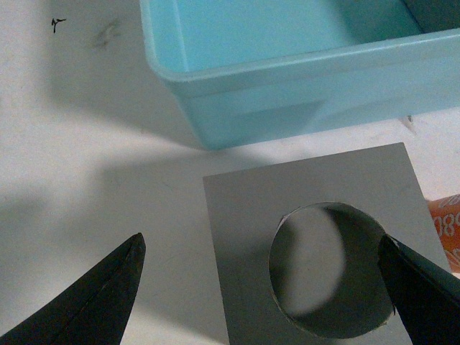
How far should you strafe to line up with the round-recessed gray cube near column 245, row 215 in cm?
=> Left: 0.3cm.
What is the depth gap between the gripper fingertips and the round-recessed gray cube near column 245, row 215, along the approach direction only in cm?
=> 1.3cm.
